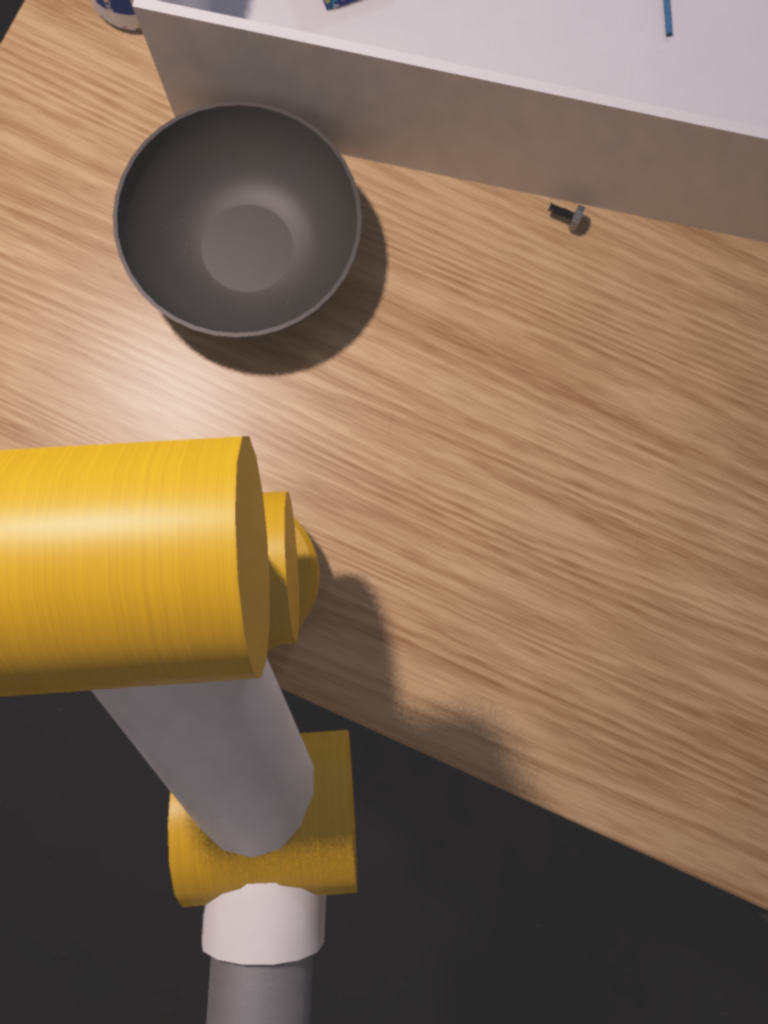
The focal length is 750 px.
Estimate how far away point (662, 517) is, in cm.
59.3
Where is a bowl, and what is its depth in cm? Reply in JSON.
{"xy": [237, 219], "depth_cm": 60.2}
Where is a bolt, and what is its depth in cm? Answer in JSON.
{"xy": [568, 214], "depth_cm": 60.4}
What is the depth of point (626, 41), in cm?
63.2
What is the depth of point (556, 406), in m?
0.600
